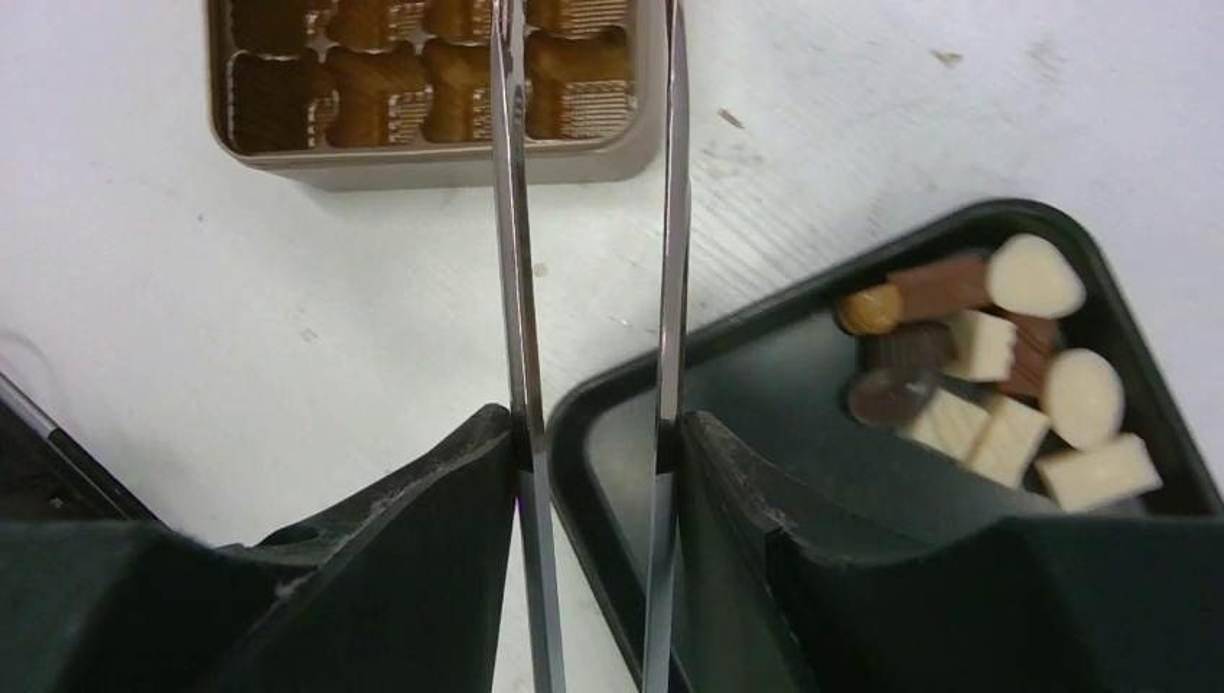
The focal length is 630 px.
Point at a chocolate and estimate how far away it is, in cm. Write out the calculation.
Pixel: (941, 288)
Edges: (901, 298), (985, 277)
Apparent size = √((985 − 901)² + (298 − 277)²) = 87 px
Actual size ≈ 3.4 cm
Depth = focal length × actual size ÷ apparent size = 630 × 3.4 ÷ 87 = 24.6 cm
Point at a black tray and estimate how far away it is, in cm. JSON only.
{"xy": [771, 357], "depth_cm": 28.1}
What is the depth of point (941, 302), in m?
0.251
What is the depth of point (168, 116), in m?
0.327
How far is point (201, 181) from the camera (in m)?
0.325
